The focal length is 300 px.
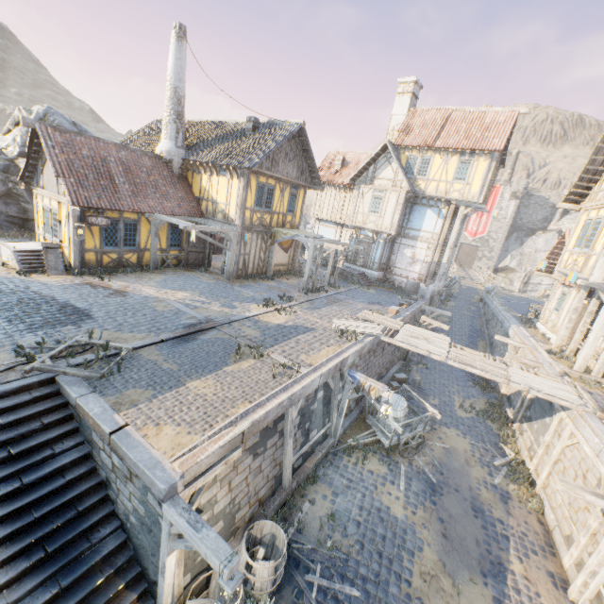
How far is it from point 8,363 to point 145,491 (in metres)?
4.64

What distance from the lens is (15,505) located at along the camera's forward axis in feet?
17.4

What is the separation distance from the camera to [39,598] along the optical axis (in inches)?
193

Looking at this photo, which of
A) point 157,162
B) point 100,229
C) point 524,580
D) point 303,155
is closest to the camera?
point 524,580

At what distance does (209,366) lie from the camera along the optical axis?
27.3 ft

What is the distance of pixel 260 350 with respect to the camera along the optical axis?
31.9 feet

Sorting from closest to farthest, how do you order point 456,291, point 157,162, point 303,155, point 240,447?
point 240,447 < point 157,162 < point 303,155 < point 456,291

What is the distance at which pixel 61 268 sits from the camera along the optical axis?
42.4ft

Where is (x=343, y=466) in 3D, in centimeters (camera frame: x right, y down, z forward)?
(140, 550, 1009)

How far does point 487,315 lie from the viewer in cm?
2561

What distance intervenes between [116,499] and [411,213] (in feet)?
73.7

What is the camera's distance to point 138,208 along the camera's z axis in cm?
1428

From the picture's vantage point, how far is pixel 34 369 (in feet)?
22.0

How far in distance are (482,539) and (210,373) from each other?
8.97 m

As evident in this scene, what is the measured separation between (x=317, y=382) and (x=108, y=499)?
5443 mm

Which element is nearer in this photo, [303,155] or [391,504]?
[391,504]

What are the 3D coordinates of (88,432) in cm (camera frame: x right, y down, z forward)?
(-447, 273, 632)

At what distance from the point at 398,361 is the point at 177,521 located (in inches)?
598

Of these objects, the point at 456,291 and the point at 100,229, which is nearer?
the point at 100,229

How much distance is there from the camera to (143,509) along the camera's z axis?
17.7 feet

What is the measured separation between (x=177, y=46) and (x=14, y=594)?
20834 mm

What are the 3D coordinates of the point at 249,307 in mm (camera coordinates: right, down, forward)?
(-2318, 230, 13367)
